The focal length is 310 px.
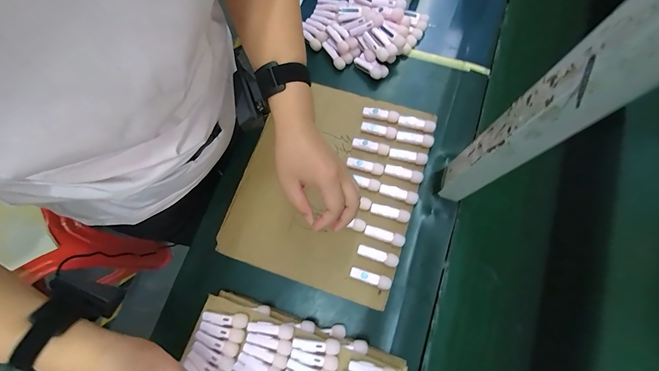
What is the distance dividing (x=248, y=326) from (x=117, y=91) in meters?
0.343

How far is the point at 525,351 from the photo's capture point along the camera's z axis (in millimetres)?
472

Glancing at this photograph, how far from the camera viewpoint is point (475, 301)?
49.2cm

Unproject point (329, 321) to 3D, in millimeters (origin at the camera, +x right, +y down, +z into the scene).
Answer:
(0, 211, 489)

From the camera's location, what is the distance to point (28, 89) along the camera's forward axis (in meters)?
0.184

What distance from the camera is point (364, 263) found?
0.501 m

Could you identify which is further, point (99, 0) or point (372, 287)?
point (372, 287)

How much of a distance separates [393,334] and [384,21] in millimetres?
540

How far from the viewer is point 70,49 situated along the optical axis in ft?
0.612

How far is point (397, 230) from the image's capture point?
519 millimetres

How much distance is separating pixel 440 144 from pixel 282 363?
42.0 centimetres

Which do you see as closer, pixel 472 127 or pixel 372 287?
pixel 372 287

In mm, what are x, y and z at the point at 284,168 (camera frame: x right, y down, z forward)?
(-51, -19, 355)

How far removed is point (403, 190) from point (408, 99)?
0.187m

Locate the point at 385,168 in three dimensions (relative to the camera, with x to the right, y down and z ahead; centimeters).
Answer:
(9.7, -2.9, 54.0)

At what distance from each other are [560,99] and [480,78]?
392 millimetres

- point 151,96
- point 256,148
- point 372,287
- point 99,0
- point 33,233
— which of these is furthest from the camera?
point 33,233

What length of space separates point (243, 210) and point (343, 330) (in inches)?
9.99

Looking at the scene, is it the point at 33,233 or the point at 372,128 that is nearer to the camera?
the point at 372,128

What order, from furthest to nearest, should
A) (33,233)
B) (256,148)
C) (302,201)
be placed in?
(33,233), (256,148), (302,201)

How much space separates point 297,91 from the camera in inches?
14.30

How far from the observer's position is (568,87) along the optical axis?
23.2cm

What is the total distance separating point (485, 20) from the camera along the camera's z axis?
63.2 cm
